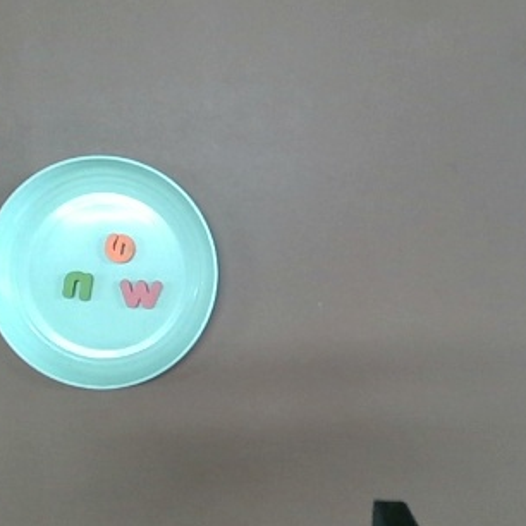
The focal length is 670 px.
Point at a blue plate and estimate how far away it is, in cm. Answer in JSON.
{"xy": [102, 258], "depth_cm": 58.3}
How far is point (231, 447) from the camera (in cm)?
59.7
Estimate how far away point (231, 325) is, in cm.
59.1
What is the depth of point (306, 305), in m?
0.590
